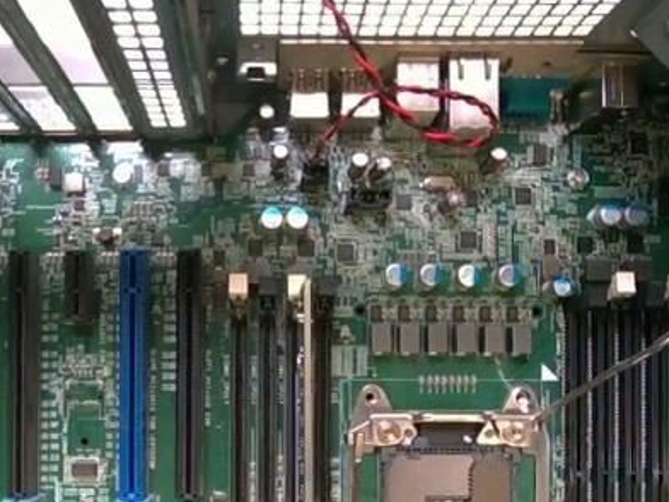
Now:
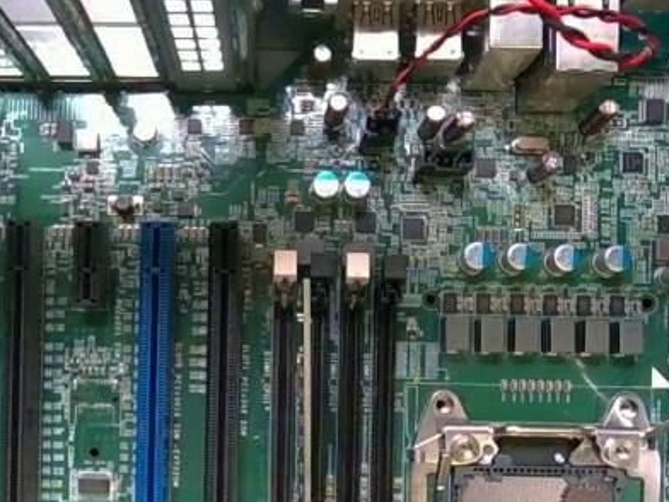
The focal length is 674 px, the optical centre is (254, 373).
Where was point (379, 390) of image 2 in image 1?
[318, 385]
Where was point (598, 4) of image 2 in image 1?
[481, 76]
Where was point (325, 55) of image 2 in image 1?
[268, 113]
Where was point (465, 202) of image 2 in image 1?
[387, 230]
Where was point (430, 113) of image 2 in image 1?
[355, 159]
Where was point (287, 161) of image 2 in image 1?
[241, 198]
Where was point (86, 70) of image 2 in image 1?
[72, 125]
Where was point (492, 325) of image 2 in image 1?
[409, 331]
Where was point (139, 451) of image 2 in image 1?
[121, 440]
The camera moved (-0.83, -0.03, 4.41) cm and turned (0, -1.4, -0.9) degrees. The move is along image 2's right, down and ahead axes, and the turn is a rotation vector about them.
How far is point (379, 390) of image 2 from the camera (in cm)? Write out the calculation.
In image 1: (318, 385)
Lens distortion: small
Corrected for the turn = (318, 385) rotated by (0, 1.4, 0.9) degrees = (334, 386)
Disparity in x = 334 - 379 = -45 px
Pixels from centre = 334 - 254 = 80 px
Depth = (focal length * move right - pixels from centre * move ahead) / disparity = (674 * (-0.83) - 80 * 4.41) / (-45) = (-559.42 - 352.8) / (-45) = -912.22 / (-45) = 20.3 cm
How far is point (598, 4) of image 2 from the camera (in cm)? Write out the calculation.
In image 1: (481, 76)
Lens distortion: small
Corrected for the turn = (481, 76) rotated by (0, 1.4, 0.9) degrees = (504, 77)
Disparity in x = 504 - 598 = -94 px
Pixels from centre = 504 - 254 = 250 px
Depth = (focal length * move right - pixels from centre * move ahead) / disparity = (674 * (-0.83) - 250 * 4.41) / (-94) = (-559.42 - 1102.5) / (-94) = -1661.92 / (-94) = 17.7 cm
